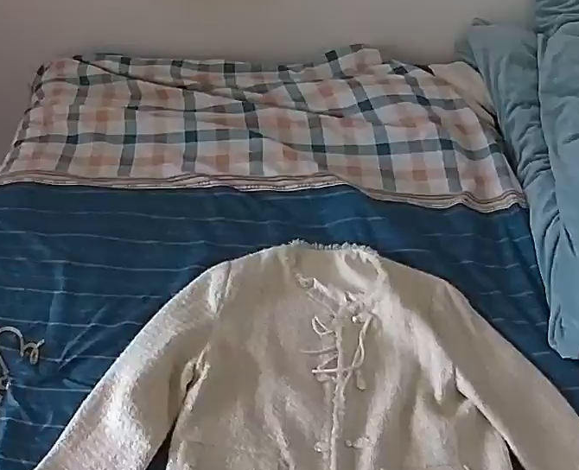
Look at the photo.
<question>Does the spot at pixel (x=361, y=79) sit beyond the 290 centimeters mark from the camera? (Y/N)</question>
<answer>N</answer>
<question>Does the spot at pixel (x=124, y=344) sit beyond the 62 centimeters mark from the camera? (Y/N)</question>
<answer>Y</answer>
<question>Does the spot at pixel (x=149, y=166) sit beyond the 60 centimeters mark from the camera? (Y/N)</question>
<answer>Y</answer>
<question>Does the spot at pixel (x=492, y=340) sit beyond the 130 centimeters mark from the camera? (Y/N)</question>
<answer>N</answer>
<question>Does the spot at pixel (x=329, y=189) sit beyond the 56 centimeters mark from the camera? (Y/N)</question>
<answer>Y</answer>
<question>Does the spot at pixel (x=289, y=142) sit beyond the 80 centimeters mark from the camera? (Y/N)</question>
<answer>Y</answer>
